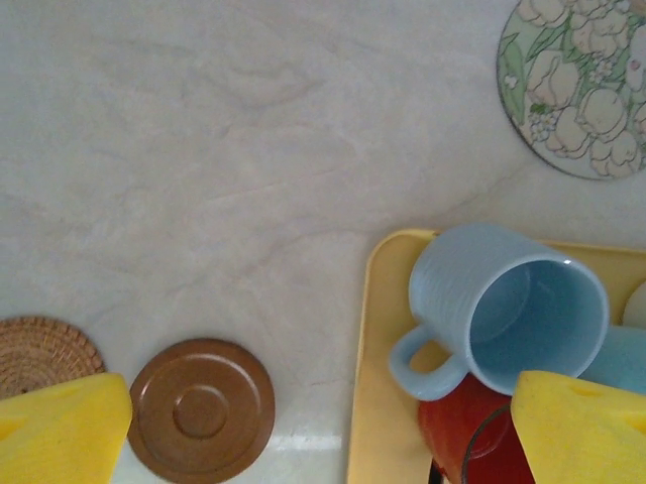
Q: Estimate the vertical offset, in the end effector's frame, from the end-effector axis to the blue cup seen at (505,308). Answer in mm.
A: down: 111mm
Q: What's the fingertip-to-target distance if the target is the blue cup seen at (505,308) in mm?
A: 265mm
